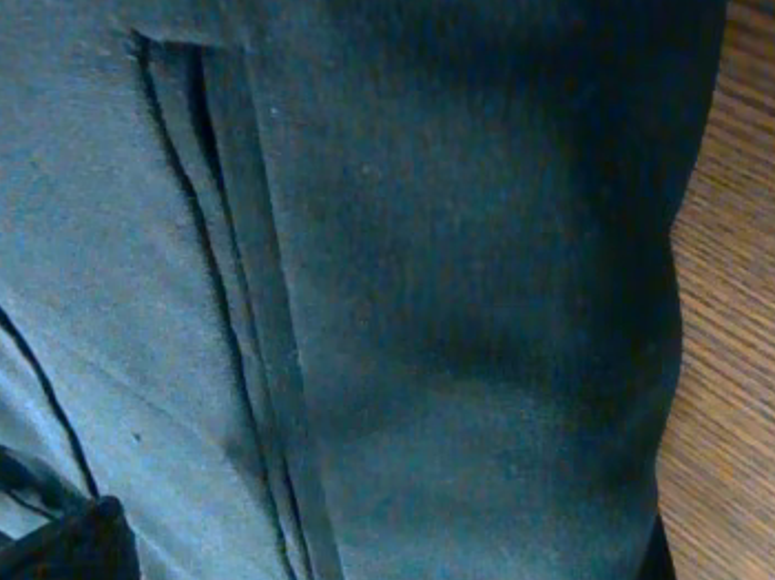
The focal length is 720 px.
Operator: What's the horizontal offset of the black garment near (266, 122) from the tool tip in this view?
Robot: left 1.9 cm
